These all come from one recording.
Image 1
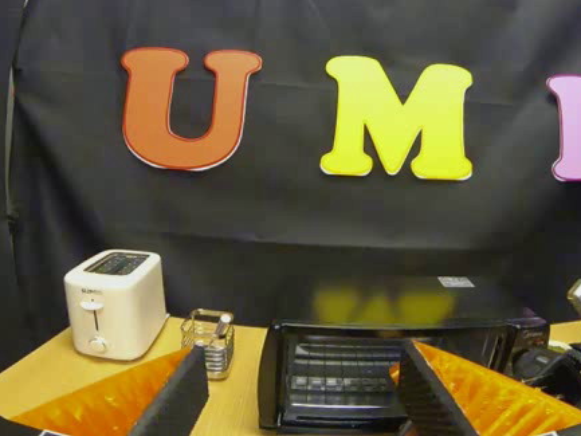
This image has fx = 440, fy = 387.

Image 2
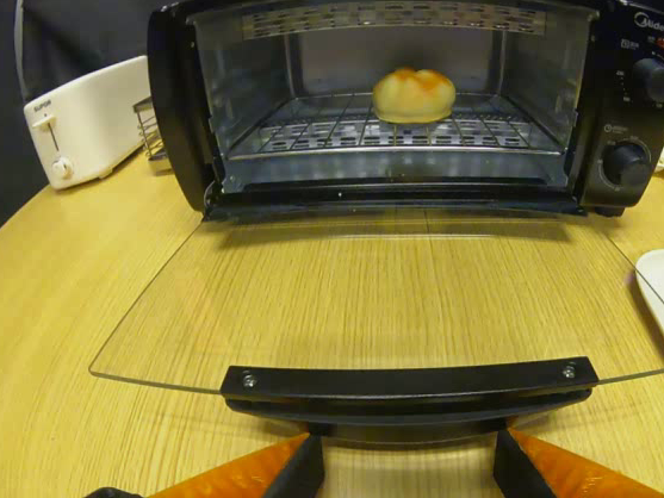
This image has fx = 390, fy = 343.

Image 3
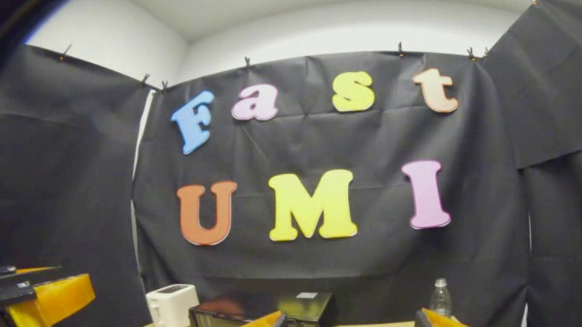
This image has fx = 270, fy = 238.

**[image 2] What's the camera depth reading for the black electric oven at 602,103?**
160 millimetres

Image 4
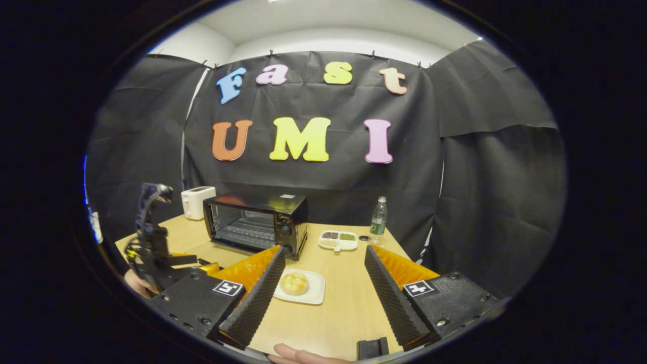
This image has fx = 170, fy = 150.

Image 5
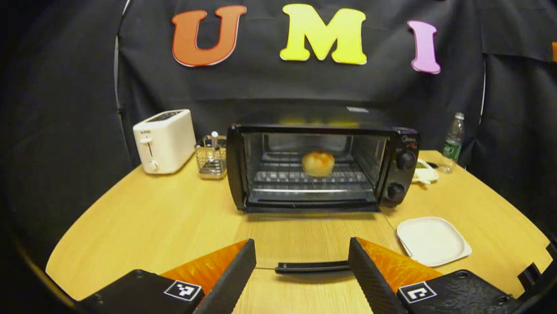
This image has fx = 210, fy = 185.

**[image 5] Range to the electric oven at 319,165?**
391 millimetres

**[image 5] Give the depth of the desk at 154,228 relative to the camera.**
313 millimetres

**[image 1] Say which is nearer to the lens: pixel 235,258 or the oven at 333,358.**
The oven at 333,358

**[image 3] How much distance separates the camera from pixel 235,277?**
993 millimetres

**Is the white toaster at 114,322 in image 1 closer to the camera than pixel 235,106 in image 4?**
Yes

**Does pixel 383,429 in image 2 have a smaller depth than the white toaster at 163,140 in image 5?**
Yes

